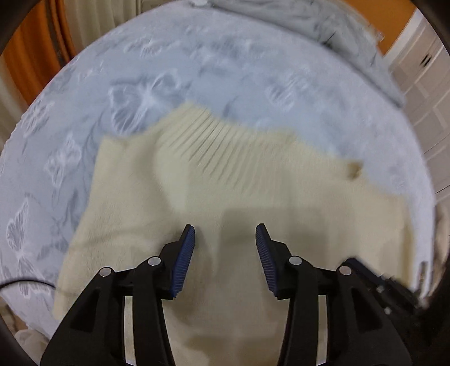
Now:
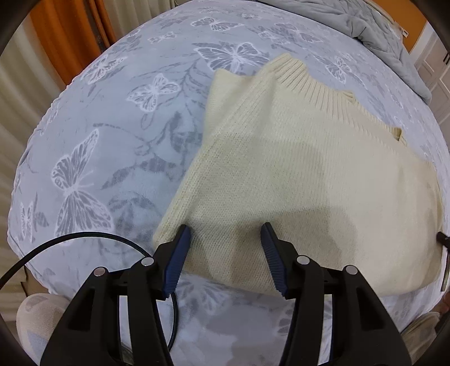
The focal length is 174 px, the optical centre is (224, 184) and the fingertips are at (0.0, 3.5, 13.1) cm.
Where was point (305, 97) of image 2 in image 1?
[199, 162]
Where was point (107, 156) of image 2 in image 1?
[35, 231]
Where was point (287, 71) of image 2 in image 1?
[179, 129]
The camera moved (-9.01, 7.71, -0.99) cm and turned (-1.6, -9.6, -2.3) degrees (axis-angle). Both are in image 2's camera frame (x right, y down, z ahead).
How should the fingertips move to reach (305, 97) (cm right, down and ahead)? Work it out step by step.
Match in image 1: (199, 162)
Lens distortion: too large to triangulate
Depth by eye: about 17.0 cm
Right of the camera: about 9.5 cm
Down from the camera: about -10.2 cm
Offset = (right, down, depth) - fingertips = (9.5, -10.2, 17.0) - (0.0, 3.5, 13.1) = (9.5, -13.7, 3.9) cm
Between the fingers? no
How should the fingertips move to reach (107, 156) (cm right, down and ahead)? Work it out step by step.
Match in image 1: (35, 231)
Lens distortion: too large to triangulate
Depth by eye: about 15.7 cm
Right of the camera: about -12.8 cm
Down from the camera: about -3.0 cm
Offset = (right, down, depth) - fingertips = (-12.8, -3.0, 15.7) - (0.0, 3.5, 13.1) = (-12.8, -6.5, 2.6) cm
Between the fingers? no
